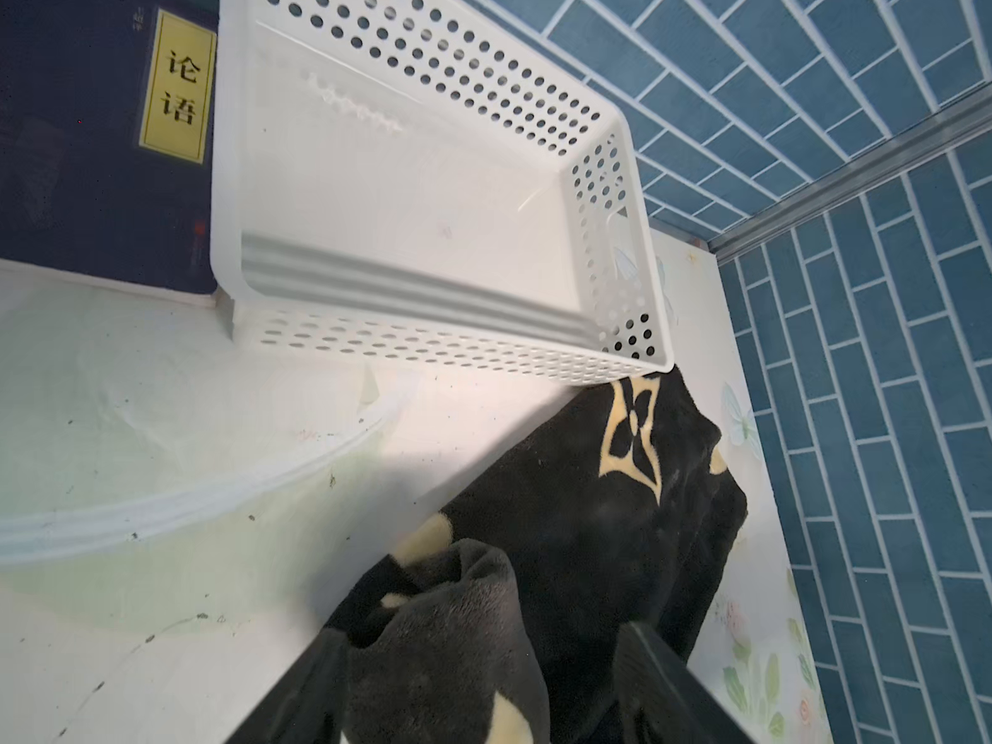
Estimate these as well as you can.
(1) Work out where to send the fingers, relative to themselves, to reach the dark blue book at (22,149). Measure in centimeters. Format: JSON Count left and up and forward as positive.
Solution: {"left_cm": 23.2, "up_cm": 8.9, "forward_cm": 17.4}
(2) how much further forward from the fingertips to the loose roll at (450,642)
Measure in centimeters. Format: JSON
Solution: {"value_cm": 5.9}
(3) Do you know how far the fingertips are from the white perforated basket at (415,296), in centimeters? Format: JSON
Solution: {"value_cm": 25.6}
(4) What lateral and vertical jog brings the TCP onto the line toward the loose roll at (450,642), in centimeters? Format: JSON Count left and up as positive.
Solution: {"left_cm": 1.7, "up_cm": -9.9}
